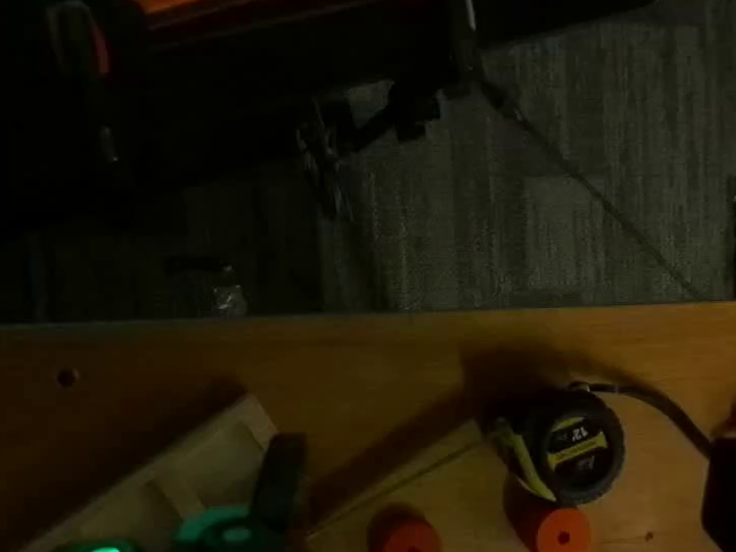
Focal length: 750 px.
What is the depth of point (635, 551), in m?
0.458
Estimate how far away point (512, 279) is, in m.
1.432
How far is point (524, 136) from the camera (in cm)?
142.0
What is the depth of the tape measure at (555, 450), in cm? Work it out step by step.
Real size ≈ 6.5 cm
Endpoints: (512, 472), (619, 419)
Size in the image = √((619 - 512)² + (472 - 419)²) = 119 px
Depth = focal length × real size / size in the image = 750 × 6.5 / 119 = 41.0 cm
